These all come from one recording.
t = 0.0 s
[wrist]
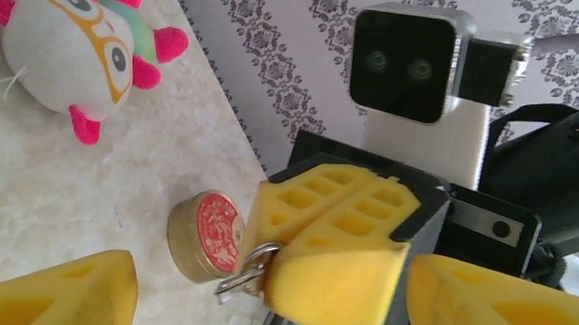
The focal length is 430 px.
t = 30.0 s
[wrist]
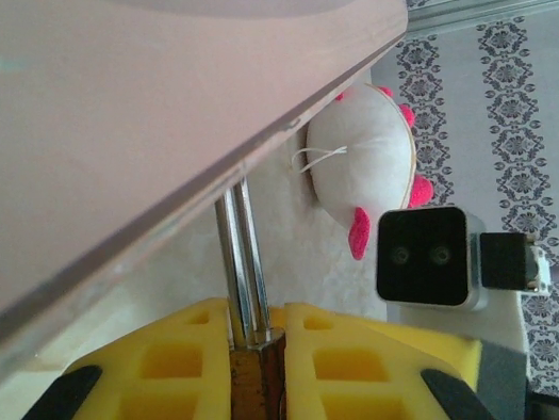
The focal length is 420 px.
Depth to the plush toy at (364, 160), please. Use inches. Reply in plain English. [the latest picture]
The range from the camera to the plush toy at (364, 160) is 11.6 in.
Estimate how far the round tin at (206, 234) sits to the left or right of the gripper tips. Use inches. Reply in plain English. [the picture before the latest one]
Measured sideways from the fingers, the position of the round tin at (206, 234) is 2.7 in left.
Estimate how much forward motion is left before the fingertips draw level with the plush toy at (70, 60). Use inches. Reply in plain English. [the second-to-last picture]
The remaining forward travel before the fingers are even with the plush toy at (70, 60) is 10.2 in.
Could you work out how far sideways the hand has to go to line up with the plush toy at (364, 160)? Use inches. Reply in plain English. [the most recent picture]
Centering the tool tip on the plush toy at (364, 160) calls for a sideways translation of 2.8 in right.
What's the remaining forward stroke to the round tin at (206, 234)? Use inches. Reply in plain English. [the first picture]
Along where the gripper points, the separation between its tips and the round tin at (206, 234) is 11.3 in.
